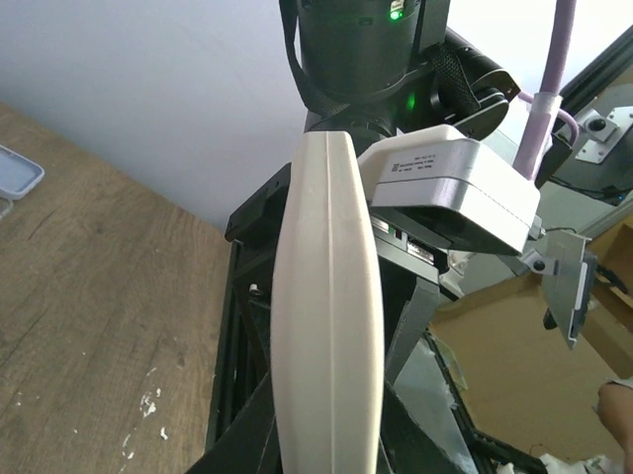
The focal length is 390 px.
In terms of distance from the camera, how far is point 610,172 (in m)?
0.645

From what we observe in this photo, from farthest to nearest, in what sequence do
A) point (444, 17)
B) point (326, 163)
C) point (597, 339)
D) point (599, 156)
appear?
1. point (597, 339)
2. point (599, 156)
3. point (444, 17)
4. point (326, 163)

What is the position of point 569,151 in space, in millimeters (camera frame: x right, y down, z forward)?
(260, -93, 401)

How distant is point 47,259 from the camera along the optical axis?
1.402ft

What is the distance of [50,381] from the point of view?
34.2 centimetres

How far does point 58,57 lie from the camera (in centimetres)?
59.0

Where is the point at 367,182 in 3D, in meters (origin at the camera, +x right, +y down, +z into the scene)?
(0.018, -0.022, 0.149)

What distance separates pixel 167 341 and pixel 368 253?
456mm

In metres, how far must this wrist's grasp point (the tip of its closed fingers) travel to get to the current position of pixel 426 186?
0.064

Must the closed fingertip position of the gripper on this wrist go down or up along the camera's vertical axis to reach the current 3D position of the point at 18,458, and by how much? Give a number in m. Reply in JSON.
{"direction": "down", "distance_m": 0.130}

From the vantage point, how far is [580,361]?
2682mm

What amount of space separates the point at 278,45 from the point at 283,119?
118 mm

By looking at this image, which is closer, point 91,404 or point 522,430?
point 91,404

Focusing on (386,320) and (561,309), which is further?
(561,309)

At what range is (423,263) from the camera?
0.606ft

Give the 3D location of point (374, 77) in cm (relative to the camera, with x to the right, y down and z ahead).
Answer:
(2.6, -7.8, 18.5)

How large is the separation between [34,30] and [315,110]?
1.957ft

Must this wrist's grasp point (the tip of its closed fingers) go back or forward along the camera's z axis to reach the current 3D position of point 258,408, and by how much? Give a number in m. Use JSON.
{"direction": "back", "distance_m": 0.028}

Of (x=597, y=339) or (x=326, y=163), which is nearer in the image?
(x=326, y=163)

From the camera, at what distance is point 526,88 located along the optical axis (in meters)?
0.680

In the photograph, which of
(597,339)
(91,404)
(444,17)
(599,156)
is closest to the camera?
(444,17)

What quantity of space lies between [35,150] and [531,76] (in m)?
0.797

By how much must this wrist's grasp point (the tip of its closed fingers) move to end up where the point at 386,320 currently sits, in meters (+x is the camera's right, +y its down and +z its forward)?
(0.029, 0.002, 0.081)

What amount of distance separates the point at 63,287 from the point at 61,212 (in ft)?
0.412

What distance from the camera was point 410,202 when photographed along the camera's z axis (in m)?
0.120

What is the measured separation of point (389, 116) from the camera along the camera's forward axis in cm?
22.4

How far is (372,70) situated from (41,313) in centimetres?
39.0
